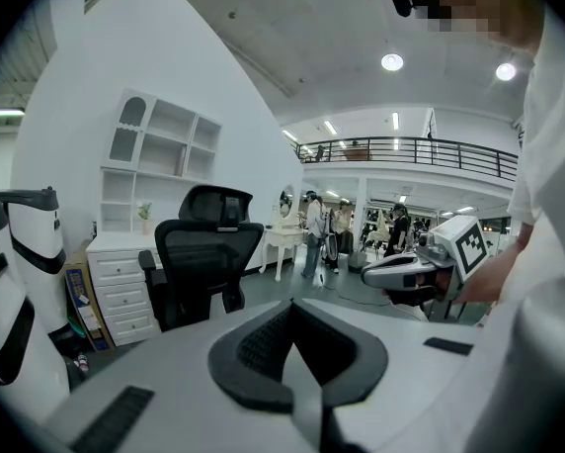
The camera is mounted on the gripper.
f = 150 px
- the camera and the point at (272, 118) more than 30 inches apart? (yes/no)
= Yes.
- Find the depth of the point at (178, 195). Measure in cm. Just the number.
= 134.7
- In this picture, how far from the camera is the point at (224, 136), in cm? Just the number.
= 146.4
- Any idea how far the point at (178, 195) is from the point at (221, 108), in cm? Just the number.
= 107.4
